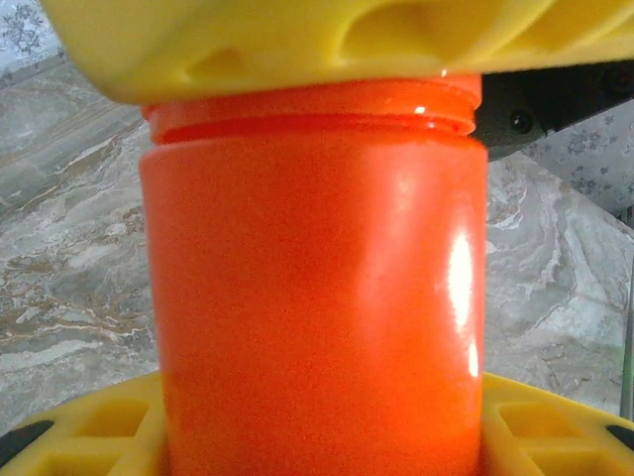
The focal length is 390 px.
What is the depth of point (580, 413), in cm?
6.4
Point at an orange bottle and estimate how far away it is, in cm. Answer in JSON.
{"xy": [315, 213], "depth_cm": 4.8}
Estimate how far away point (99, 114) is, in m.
0.403
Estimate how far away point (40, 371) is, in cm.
27.5
